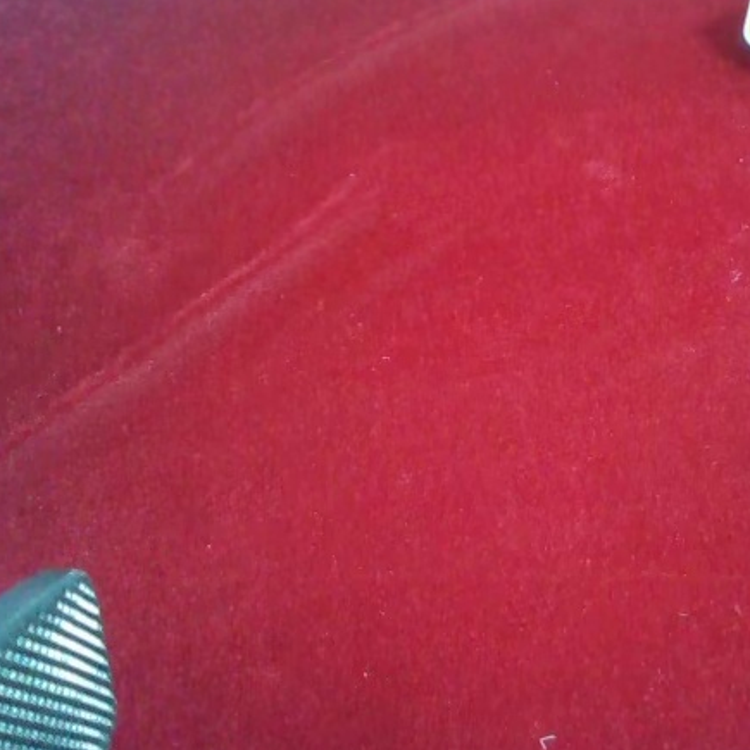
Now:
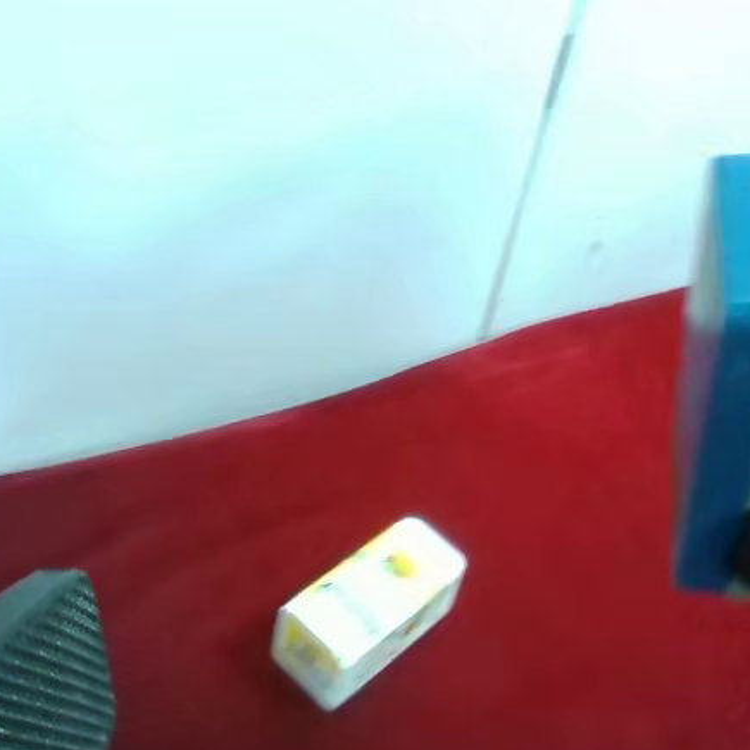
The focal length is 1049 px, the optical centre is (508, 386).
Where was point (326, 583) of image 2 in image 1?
out of view
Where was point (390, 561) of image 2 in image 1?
out of view
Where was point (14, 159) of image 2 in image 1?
out of view
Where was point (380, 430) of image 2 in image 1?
out of view
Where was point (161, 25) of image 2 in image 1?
out of view
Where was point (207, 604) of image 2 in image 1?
[687, 1]
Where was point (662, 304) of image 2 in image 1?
out of view
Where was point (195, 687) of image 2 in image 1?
[677, 52]
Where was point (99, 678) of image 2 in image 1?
on the gripper
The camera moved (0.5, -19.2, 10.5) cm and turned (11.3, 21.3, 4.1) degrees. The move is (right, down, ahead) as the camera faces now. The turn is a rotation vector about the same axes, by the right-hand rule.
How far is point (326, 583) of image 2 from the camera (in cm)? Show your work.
In image 1: out of view, so can't triangulate
Depth by eye ~ 46.8 cm
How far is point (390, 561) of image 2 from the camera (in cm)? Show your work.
In image 1: out of view, so can't triangulate
Depth by eye ~ 48.6 cm
